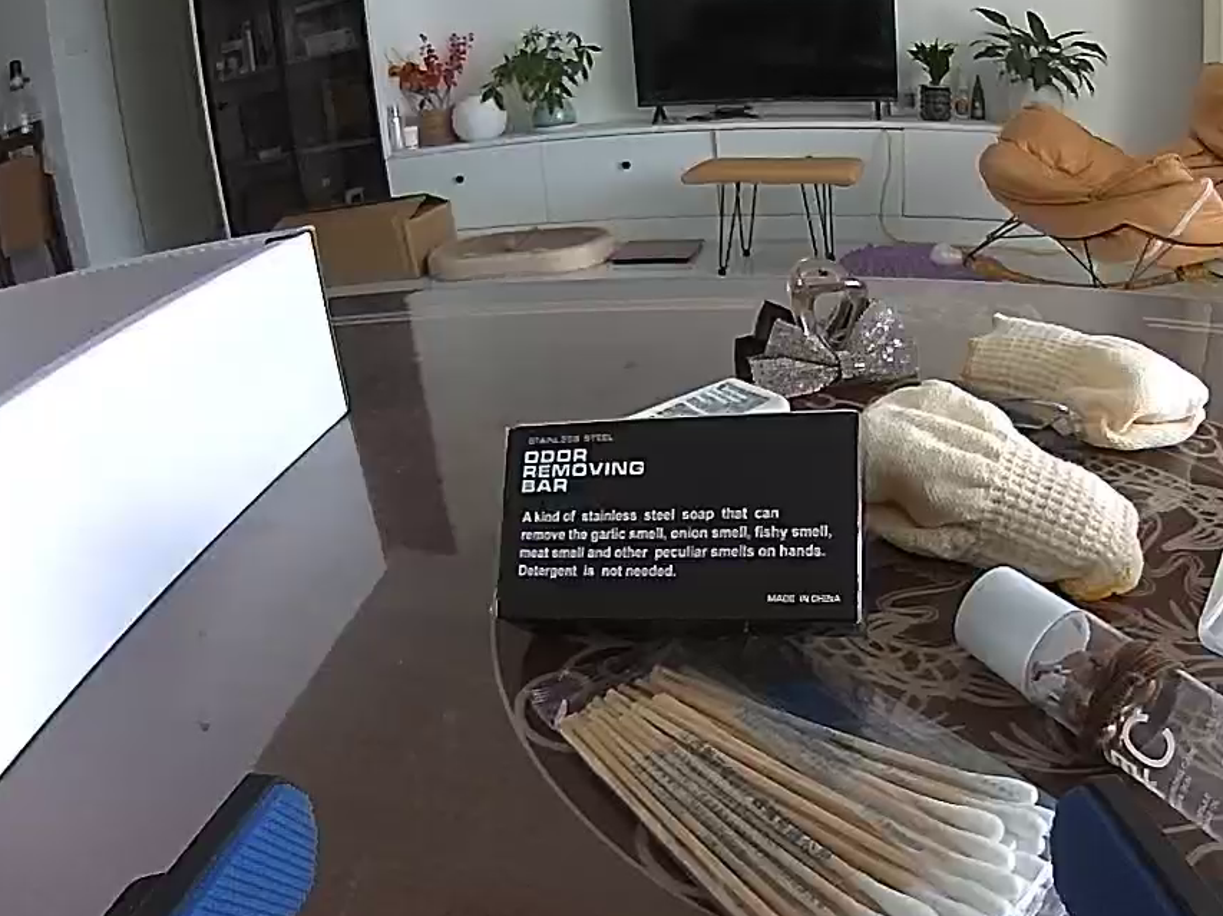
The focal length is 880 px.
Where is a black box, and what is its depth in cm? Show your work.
Location: (681, 525)
Opposite edges: (502, 513), (860, 513)
Apparent span = 860 - 502 = 358 px
Actual span: about 10.0 cm
Depth = focal length * actual span / apparent span = 880 * 10.0 / 358 = 24.6 cm
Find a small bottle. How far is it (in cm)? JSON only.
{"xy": [1144, 698], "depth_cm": 19.0}
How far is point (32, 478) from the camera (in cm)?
23.2
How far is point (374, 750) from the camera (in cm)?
22.9
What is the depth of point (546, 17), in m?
2.66
